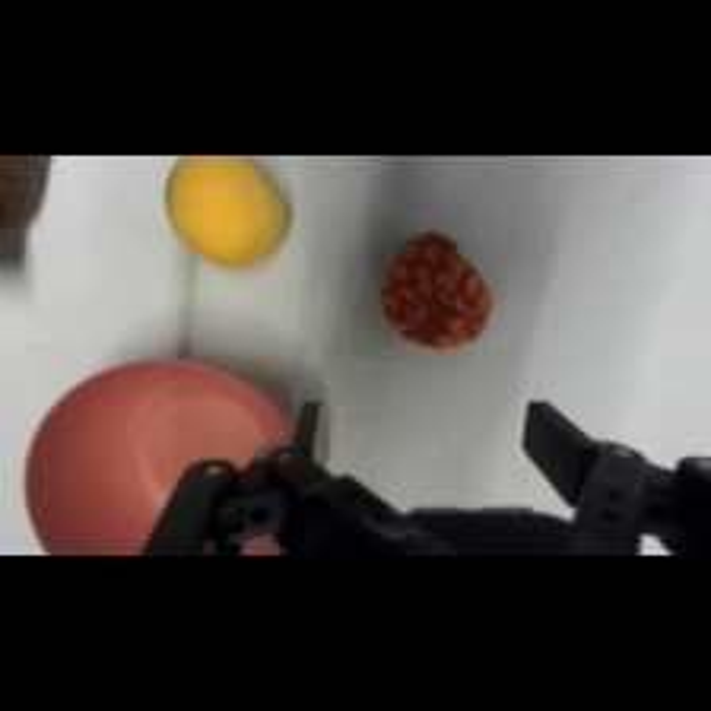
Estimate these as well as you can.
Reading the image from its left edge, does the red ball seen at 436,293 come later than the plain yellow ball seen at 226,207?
yes
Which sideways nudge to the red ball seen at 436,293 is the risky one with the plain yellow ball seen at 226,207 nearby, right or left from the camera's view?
left
